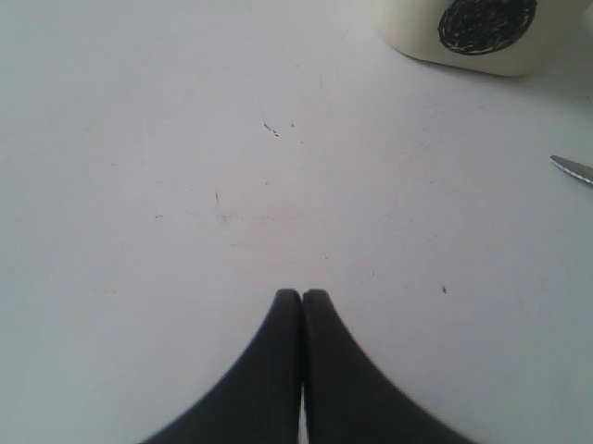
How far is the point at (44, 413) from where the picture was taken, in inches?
Maybe 7.6 inches.
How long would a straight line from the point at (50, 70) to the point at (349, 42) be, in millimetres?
About 258 millimetres, straight-line.
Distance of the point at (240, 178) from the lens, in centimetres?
It's about 30.9 centimetres away.
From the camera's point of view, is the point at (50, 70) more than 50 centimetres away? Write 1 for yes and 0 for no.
0
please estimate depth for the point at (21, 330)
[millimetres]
Depth: 213 millimetres.
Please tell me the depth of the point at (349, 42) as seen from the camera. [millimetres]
It's 436 millimetres away.
